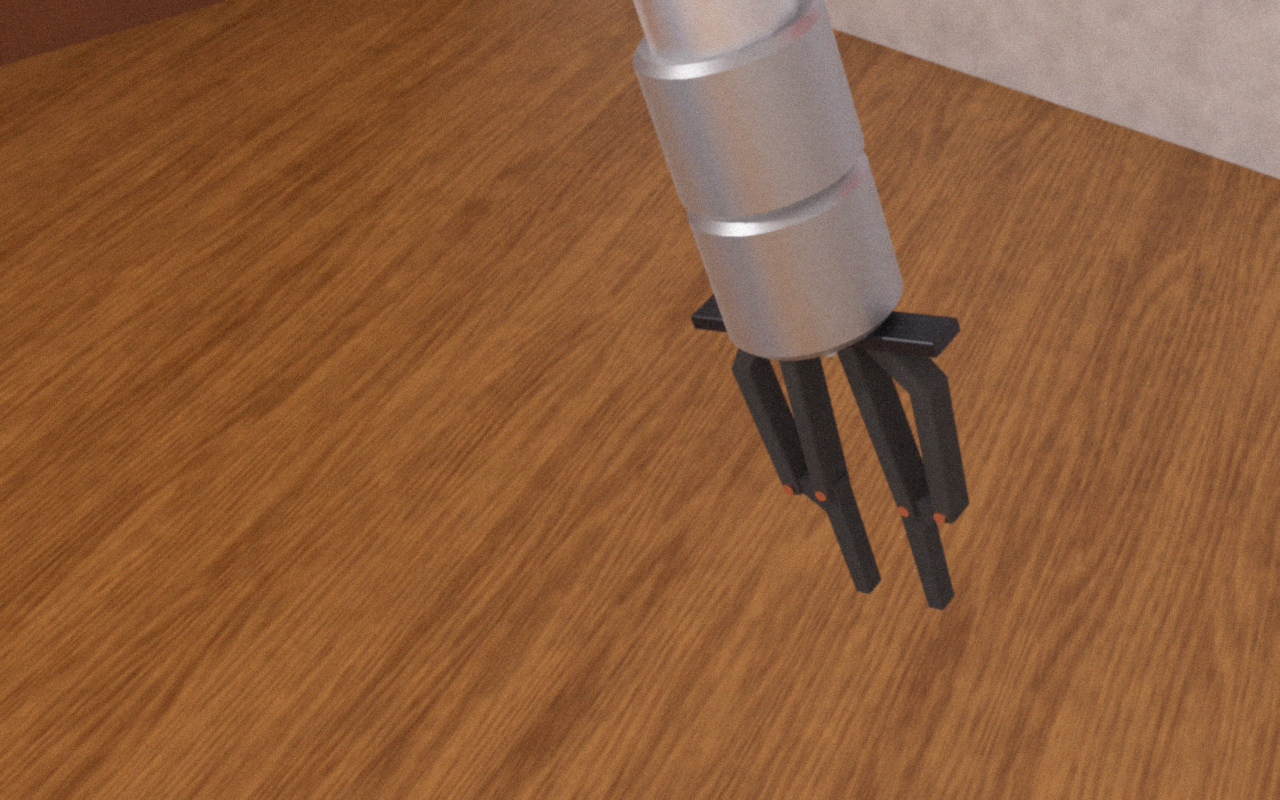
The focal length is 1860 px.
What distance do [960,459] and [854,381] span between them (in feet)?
0.15

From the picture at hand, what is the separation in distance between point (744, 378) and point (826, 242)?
0.09 metres

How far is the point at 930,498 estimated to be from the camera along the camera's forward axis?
65.8 centimetres

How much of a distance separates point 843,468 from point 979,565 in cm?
136.7

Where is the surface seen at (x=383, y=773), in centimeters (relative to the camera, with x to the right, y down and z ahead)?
(-24.8, 36.1, 179.9)

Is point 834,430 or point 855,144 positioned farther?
point 834,430

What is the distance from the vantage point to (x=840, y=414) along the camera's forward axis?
2298 millimetres

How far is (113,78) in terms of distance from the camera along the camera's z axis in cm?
350.5

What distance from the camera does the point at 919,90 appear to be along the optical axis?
3.17 metres

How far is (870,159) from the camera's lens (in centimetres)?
294.1

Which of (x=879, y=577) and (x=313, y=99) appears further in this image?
(x=313, y=99)

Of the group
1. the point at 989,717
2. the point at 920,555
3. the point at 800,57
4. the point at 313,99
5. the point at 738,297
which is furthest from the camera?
the point at 313,99

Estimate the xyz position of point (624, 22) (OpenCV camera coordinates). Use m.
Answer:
(-0.030, -0.722, 3.564)

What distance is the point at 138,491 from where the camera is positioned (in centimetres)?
226.4

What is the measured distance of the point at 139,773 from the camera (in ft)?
5.99

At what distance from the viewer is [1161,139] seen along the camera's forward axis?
292.6 centimetres

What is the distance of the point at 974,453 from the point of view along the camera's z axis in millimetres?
2202

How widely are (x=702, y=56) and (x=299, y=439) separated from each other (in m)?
1.84

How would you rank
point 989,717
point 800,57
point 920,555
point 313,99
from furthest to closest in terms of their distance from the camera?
point 313,99 > point 989,717 > point 920,555 > point 800,57

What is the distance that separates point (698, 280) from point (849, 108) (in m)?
2.04

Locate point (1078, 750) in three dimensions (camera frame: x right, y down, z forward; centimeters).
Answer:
(41.3, 33.0, 175.6)

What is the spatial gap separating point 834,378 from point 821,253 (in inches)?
70.44

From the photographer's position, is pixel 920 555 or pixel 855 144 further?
pixel 920 555
